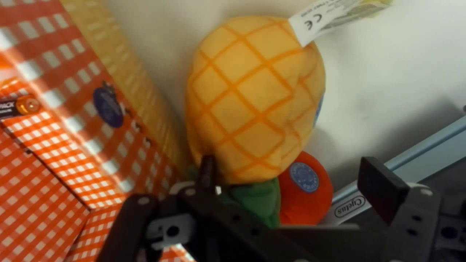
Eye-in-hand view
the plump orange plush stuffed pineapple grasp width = 8 cm
